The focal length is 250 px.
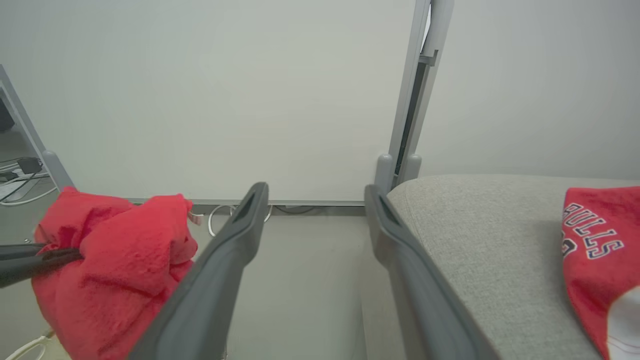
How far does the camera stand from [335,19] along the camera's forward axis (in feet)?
1.618

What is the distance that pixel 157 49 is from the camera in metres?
0.521

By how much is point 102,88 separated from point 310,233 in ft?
2.132

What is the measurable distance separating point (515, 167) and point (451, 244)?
60.0 centimetres

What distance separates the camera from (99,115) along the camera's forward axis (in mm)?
603

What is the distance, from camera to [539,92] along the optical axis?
561 millimetres

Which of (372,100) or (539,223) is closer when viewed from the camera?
(539,223)

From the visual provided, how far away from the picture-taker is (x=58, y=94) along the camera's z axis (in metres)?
0.572

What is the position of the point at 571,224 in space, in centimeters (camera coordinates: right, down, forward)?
(22.6, 4.1, 20.6)

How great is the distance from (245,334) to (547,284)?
51.7cm

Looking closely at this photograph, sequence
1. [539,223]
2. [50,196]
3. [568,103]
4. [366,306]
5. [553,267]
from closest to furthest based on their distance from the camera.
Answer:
1. [553,267]
2. [539,223]
3. [366,306]
4. [568,103]
5. [50,196]

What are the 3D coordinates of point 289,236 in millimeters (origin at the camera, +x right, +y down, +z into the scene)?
(-86, 173, 732)

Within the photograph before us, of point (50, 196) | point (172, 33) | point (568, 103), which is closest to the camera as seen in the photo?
point (172, 33)

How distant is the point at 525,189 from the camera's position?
0.326 meters

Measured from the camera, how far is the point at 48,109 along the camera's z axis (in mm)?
592

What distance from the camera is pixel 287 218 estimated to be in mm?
799

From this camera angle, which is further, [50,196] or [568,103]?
[50,196]

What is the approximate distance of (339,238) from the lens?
728 millimetres

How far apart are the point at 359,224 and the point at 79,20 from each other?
85.5 centimetres

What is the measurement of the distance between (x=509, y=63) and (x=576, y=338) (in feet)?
1.894

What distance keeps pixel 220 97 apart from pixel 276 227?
404mm

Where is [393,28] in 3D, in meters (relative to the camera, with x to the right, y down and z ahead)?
(0.157, -0.314, 0.501)

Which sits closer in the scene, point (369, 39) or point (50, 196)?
point (369, 39)
